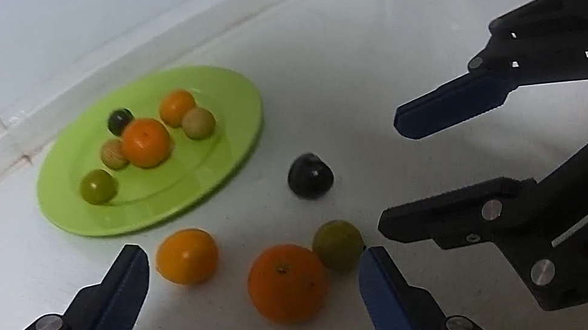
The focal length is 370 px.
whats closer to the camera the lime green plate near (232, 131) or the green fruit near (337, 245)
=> Looking at the lime green plate near (232, 131) and the green fruit near (337, 245), the camera sits closer to the green fruit.
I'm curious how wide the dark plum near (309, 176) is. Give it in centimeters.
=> The breadth of the dark plum near (309, 176) is about 2.9 centimeters.
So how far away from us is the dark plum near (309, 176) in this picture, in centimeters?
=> Relative to the camera, the dark plum near (309, 176) sits at a depth of 22.9 centimeters.
